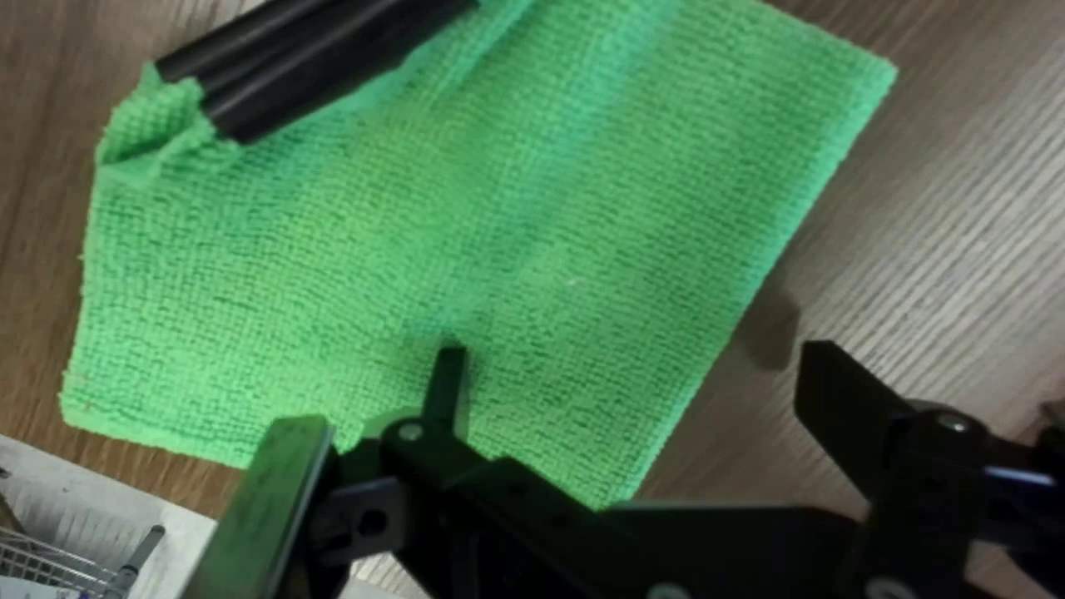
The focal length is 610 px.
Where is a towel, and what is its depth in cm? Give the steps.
Pixel: (500, 249)
Opposite edges: (93, 192), (774, 263)
Size in the image = √((774 - 93)² + (263 - 192)²) = 685 px
True size ≈ 16.0 cm
Distance = focal length · true size / size in the image = 610 · 16.0 / 685 = 14.2 cm
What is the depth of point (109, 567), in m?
1.137
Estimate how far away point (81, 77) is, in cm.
13.8
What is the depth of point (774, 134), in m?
0.137
